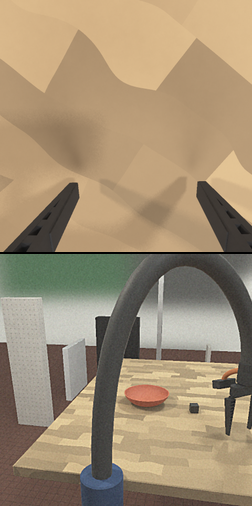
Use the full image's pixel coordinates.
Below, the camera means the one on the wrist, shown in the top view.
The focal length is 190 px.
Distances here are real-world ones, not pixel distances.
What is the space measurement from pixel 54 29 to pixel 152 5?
0.057m

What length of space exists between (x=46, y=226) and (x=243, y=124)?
0.401ft

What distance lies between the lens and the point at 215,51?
0.349 ft

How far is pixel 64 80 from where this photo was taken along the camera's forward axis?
11.6 cm

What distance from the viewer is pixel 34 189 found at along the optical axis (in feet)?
0.452

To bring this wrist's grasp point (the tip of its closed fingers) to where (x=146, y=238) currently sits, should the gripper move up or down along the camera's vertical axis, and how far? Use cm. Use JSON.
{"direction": "down", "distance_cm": 4.7}

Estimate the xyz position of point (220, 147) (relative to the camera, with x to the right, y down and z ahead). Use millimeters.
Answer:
(62, 14, 121)

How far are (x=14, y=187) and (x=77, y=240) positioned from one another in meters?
0.063

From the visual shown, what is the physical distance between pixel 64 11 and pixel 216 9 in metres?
0.084

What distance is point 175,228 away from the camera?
0.140m

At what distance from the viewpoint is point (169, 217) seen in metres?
0.138

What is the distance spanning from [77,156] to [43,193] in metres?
0.040

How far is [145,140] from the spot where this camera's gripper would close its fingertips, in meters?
0.031

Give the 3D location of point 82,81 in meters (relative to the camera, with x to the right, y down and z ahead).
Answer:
(-0.026, -0.027, 0.116)

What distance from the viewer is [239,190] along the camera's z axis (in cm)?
12.9

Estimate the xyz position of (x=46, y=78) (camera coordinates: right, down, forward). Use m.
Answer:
(-0.048, -0.029, 0.116)

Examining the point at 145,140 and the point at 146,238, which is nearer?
the point at 145,140

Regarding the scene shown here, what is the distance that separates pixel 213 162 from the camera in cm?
12.4

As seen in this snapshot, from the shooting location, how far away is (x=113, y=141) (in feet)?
0.409

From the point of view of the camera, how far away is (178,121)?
0.118 m
